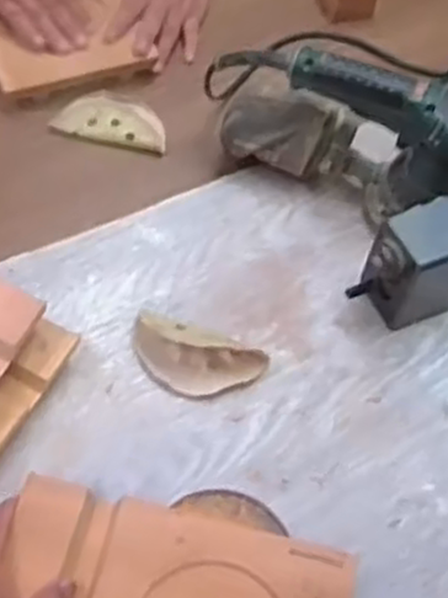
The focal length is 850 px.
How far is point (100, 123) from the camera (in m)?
0.889
